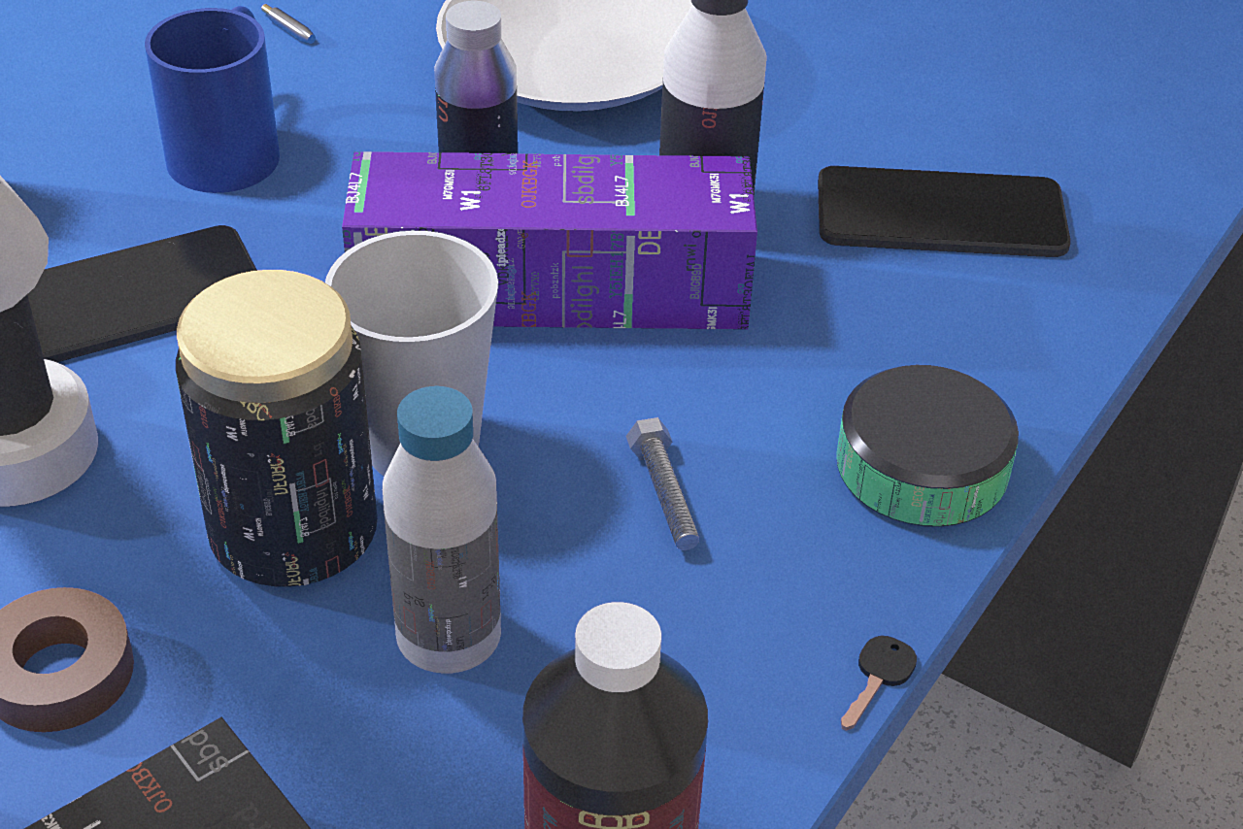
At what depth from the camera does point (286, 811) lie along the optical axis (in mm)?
702

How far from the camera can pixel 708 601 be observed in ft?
2.800

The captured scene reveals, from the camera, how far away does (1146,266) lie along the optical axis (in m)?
1.038

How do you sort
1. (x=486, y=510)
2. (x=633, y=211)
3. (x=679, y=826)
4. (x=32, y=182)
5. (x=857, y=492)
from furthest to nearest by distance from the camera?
(x=32, y=182), (x=633, y=211), (x=857, y=492), (x=486, y=510), (x=679, y=826)

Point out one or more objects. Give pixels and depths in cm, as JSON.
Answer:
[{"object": "mug", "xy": [214, 104], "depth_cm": 102.5}, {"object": "jar", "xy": [278, 426], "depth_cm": 77.6}]

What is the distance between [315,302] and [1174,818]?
4.347 ft

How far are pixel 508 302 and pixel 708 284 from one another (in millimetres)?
105

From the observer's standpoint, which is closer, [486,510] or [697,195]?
[486,510]

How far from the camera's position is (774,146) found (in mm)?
1112

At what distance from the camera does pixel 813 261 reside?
1034 millimetres

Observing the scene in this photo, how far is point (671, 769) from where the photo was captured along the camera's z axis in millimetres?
659

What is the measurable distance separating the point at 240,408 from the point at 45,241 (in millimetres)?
122

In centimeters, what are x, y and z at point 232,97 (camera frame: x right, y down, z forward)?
(-21.5, -17.5, 102.6)

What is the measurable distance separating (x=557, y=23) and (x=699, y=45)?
25.3 centimetres

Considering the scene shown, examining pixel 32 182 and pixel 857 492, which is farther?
pixel 32 182

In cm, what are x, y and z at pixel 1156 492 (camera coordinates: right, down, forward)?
(47.6, 7.0, 165.1)

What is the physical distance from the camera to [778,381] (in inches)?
37.87

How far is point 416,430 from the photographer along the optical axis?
73.3cm
